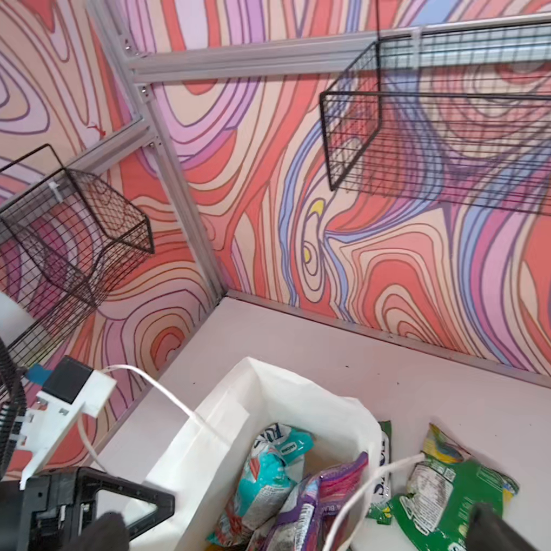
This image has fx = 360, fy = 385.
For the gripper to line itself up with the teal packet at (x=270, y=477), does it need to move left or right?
left
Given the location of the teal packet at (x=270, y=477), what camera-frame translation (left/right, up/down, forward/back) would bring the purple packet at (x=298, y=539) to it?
1.1 inches left / 0.2 inches up / 3.9 inches forward
